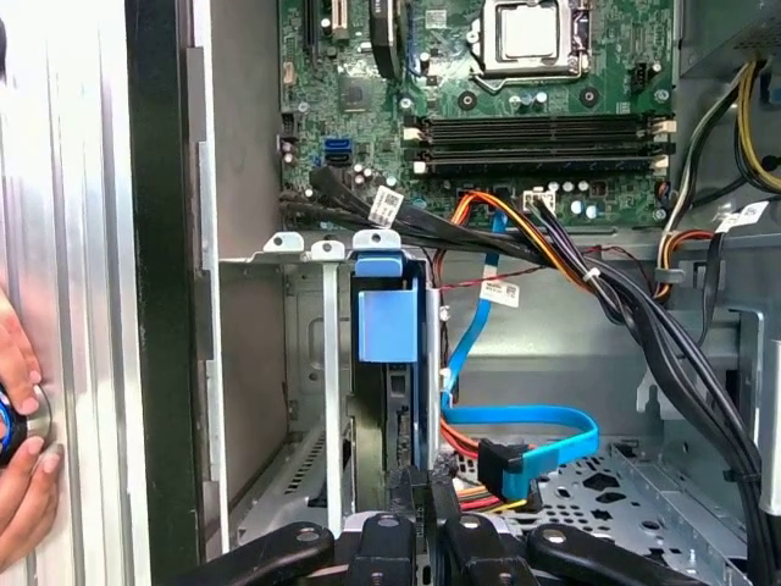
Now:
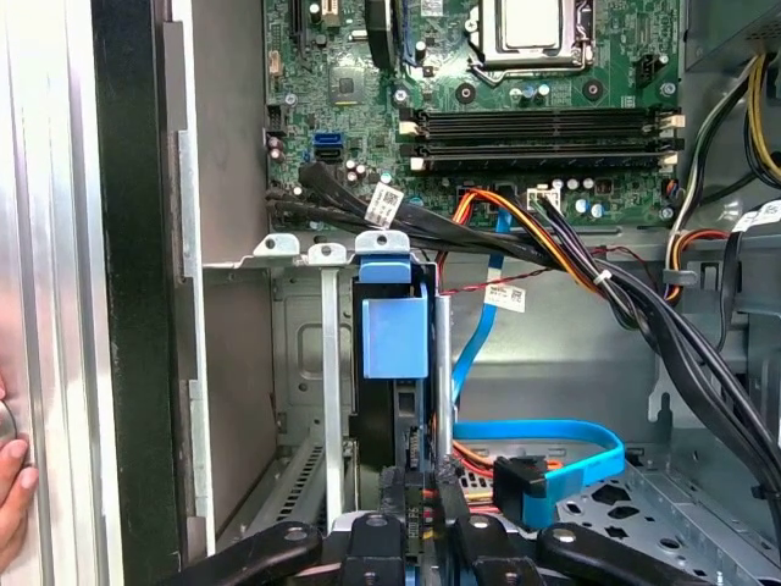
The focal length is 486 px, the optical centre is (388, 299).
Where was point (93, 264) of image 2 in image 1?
[121, 260]
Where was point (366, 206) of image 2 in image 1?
[369, 208]
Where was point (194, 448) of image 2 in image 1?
[210, 420]
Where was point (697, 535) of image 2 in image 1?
[677, 518]
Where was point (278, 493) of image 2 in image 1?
[287, 471]
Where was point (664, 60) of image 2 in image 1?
[657, 68]
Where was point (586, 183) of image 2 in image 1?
[581, 186]
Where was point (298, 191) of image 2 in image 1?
[309, 193]
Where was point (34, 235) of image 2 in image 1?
[68, 233]
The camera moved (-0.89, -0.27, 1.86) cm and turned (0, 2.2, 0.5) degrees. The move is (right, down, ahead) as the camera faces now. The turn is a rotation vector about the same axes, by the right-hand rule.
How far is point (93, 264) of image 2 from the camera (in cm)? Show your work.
Match in image 1: (121, 260)
Lens distortion: small
Corrected for the turn = (121, 260) rotated by (0, -2.2, -0.5) degrees = (96, 262)
Parallax in x = 96 - 93 = 3 px, too small to triangulate
Depth ≈ 32.2 cm
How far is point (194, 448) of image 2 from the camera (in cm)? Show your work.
Match in image 1: (210, 420)
Lens distortion: small
Corrected for the turn = (210, 420) rotated by (0, -2.2, -0.5) degrees = (190, 423)
Parallax in y = 423 - 448 = -25 px
Pixels from centre = 423 - 299 = 124 px
Depth = (focal length × move down - pixels from centre × move ahead) / parallax = (486 × (-0.27) - 124 × 1.86) / (-25) = (-131.22 - 230.64) / (-25) = -361.86 / (-25) = 14.5 cm
